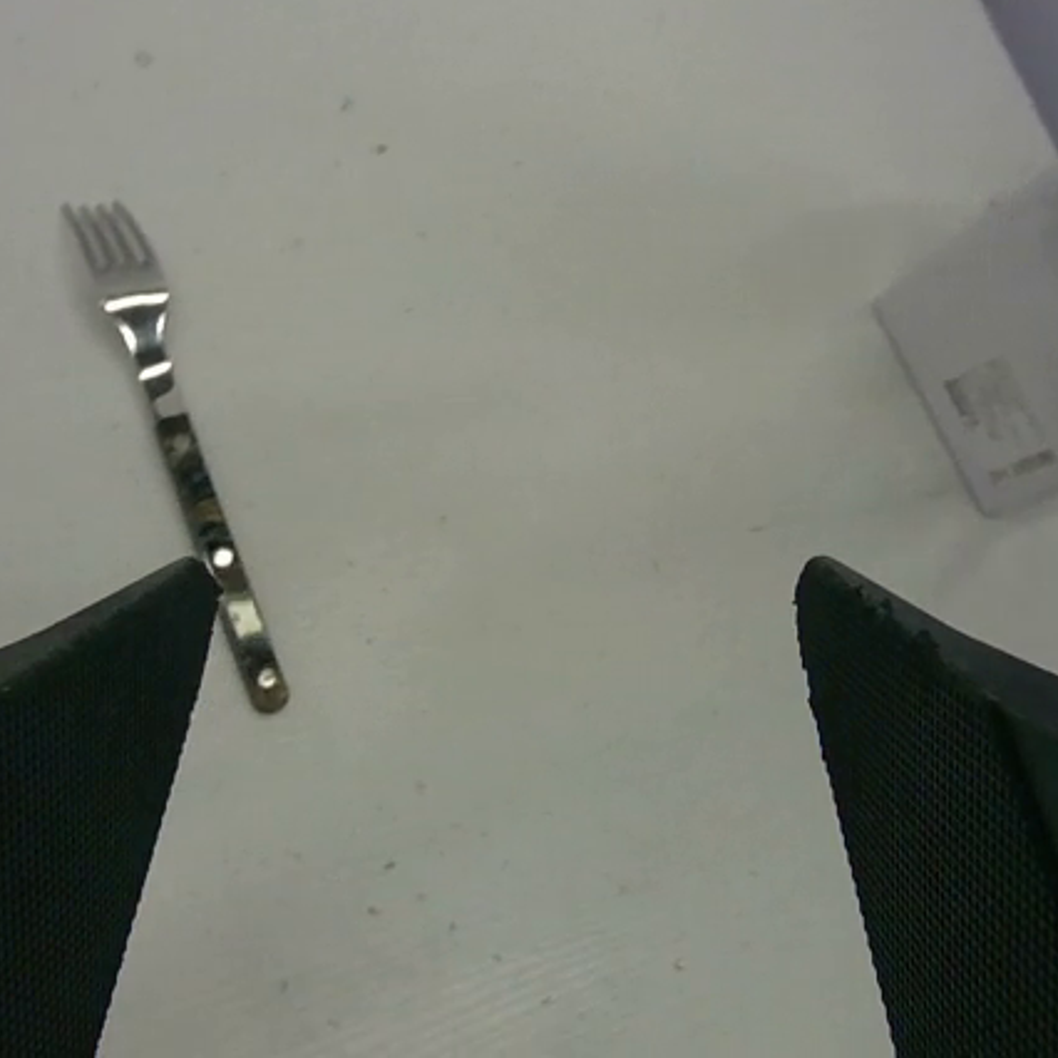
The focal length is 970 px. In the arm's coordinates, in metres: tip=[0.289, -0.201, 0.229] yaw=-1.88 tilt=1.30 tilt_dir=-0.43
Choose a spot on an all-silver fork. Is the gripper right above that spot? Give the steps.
All-silver fork: at (130, 286)
Where the gripper would land: (261, 788)
Offset right in the picture ≈ -0.072 m
Offset up in the picture ≈ 0.174 m
Picture right, in the arm's axes = (cos(yaw), sin(yaw)) = (cos(-1.88), sin(-1.88)) = (-0.304, -0.953)
Picture up, in the arm's axes = (-sin(yaw), cos(yaw)) = (0.953, -0.304)
Move = offset right × picture right + offset up × picture up = -0.072 × (-0.304, -0.953) + 0.174 × (0.953, -0.304) = (0.188, 0.016) m
Goal = tip + move = (0.289, -0.201) + (0.188, 0.016) = (0.477, -0.185) m
Length of the move = √(0.188² + 0.016²) = 0.189 m
Lined up (within 0.02 m)? 0.189 ≥ 0.02, so no
